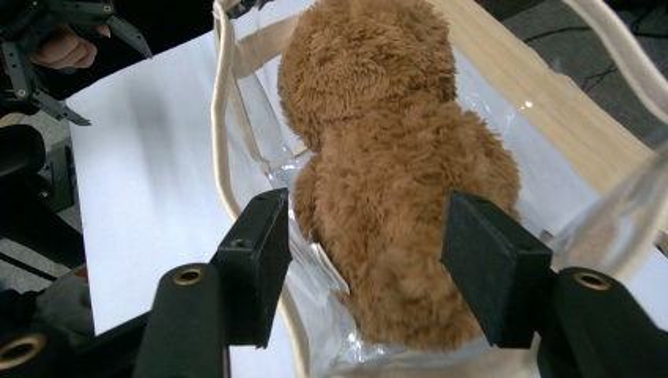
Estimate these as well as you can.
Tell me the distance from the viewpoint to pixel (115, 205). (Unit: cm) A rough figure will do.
approximately 40 cm
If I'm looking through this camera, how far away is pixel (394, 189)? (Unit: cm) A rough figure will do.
approximately 18 cm
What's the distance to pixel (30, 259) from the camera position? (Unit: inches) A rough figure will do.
approximately 47 in
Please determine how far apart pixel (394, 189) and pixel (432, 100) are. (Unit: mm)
approximately 73 mm
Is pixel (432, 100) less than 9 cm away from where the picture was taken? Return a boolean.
false
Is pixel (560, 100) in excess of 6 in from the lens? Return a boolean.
true
